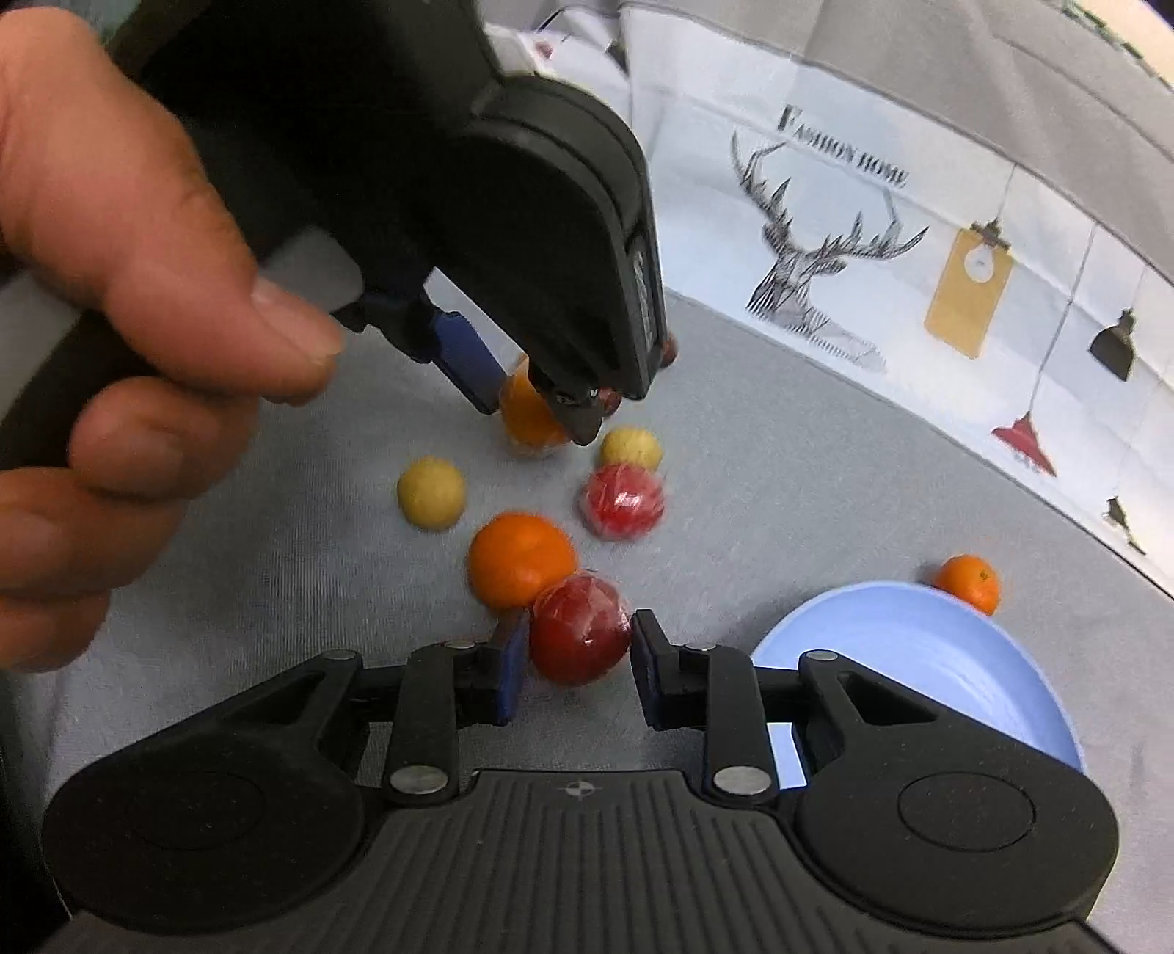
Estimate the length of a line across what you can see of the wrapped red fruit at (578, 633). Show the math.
Physical size ≈ 2.7 cm
Endpoints: (551, 585), (603, 675)
Apparent size = √((603 − 551)² + (675 − 585)²) = 104 px
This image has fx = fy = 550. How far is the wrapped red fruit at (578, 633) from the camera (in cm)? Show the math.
Depth = focal length × physical size / apparent size = 550 × 2.7 / 104 = 14.3 cm
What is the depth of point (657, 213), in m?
0.45
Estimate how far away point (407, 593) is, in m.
0.19
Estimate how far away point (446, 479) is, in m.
0.20
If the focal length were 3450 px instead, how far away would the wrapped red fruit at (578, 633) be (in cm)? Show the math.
Depth = focal length × physical size / apparent size = 3450 × 2.7 / 104 = 89.6 cm
